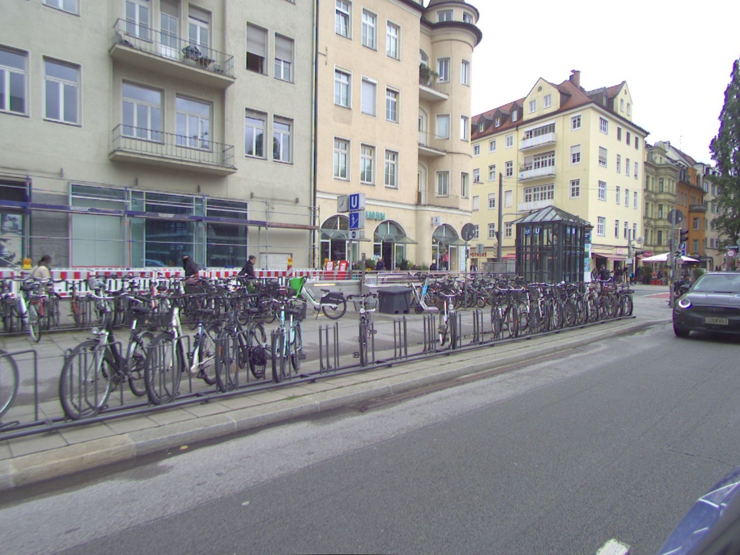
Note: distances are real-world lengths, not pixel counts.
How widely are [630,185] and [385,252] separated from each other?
39209 mm

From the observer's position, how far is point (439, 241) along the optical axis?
3057cm

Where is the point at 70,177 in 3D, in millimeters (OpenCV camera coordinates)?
(-11178, -3596, 16472)

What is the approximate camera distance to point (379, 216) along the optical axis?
27.4 m

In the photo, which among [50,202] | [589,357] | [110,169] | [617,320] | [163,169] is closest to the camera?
[589,357]

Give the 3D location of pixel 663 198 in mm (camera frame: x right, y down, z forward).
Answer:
(37809, -9812, 61432)

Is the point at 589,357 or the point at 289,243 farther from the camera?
the point at 289,243

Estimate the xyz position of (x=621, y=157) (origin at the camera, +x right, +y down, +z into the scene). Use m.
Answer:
(27.99, -12.89, 52.84)

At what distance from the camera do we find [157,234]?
18.0 meters

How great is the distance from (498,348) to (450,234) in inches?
941

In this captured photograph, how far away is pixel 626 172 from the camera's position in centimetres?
5398

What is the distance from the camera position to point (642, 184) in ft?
188

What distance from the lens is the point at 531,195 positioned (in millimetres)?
53889

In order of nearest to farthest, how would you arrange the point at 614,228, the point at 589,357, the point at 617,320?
the point at 589,357, the point at 617,320, the point at 614,228

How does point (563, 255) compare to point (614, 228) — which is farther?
point (614, 228)

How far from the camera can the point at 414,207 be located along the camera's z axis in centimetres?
2949

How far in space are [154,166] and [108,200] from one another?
2.23 metres

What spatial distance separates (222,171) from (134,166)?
3.58 metres

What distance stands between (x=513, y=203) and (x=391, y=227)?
107 ft

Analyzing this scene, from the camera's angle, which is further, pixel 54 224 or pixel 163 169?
pixel 163 169

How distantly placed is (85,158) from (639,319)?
63.5ft

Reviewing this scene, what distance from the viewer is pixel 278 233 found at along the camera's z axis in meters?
22.7

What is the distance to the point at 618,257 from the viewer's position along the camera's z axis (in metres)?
48.3
